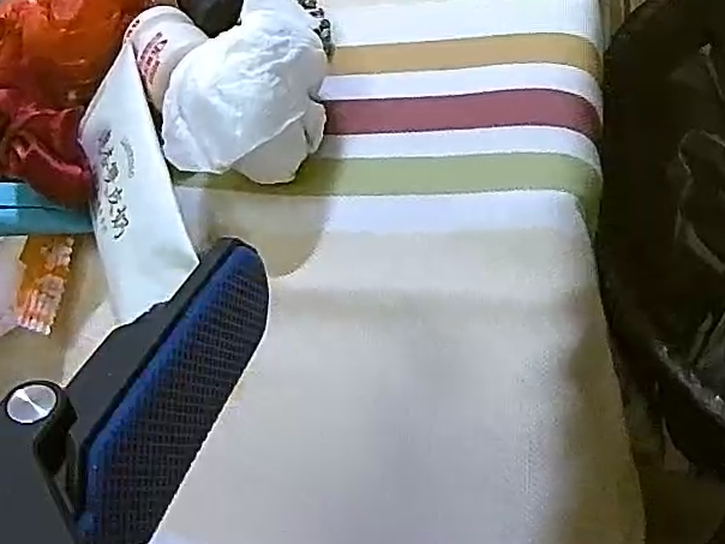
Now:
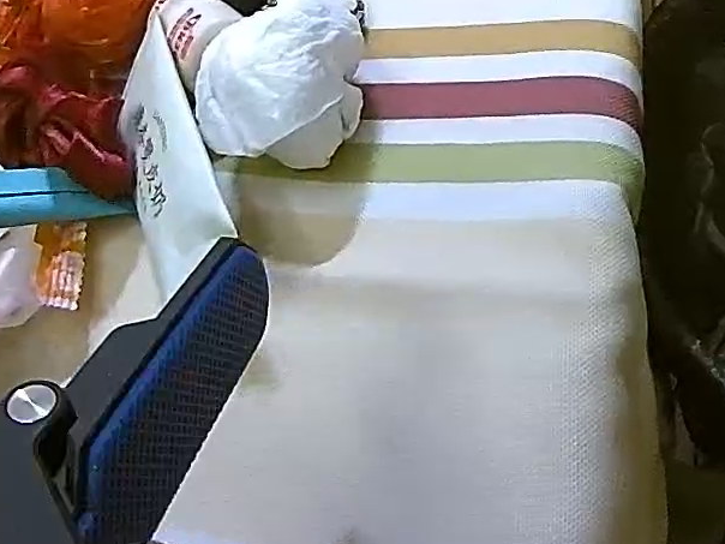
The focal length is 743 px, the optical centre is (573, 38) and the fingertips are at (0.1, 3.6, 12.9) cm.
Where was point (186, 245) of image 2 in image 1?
[145, 269]
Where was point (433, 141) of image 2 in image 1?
[394, 154]
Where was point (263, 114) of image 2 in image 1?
[226, 132]
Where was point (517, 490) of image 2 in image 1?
[475, 494]
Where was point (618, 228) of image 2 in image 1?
[572, 237]
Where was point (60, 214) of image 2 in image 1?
[31, 228]
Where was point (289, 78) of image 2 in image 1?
[251, 96]
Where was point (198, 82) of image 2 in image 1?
[166, 102]
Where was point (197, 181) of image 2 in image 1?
[158, 206]
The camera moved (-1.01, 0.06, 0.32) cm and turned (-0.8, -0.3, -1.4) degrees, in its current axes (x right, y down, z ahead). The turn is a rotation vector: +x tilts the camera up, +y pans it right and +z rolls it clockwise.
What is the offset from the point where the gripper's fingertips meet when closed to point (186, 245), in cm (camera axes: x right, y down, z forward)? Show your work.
Same point in image 1: (145, 269)
Lens distortion: too large to triangulate
Estimated depth ≈ 13.9 cm
Right of the camera ≈ -8.3 cm
Down from the camera ≈ 4.4 cm
From the fingertips = (right, down, depth) − fingertips = (-8.3, 4.4, 13.9) − (0.1, 3.6, 12.9) = (-8.4, 0.8, 1.0) cm
Would closing now pinch that exact spot? no
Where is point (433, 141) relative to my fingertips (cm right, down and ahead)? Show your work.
Same point in image 1: (394, 154)
Lens distortion: too large to triangulate
Estimated depth ≈ 17.7 cm
Right of the camera = (x − centre x) × depth ÷ focal length = (433 − 573) × 17.7 ÷ 743 = -3.3 cm
Down from the camera = (y − centre y) × depth ÷ focal length = (141 − 38) × 17.7 ÷ 743 = 2.5 cm
From the fingertips = (right, down, depth) − fingertips = (-3.3, 2.5, 17.7) − (0.1, 3.6, 12.9) = (-3.4, -1.1, 4.8) cm
Would closing now pinch that exact spot? no
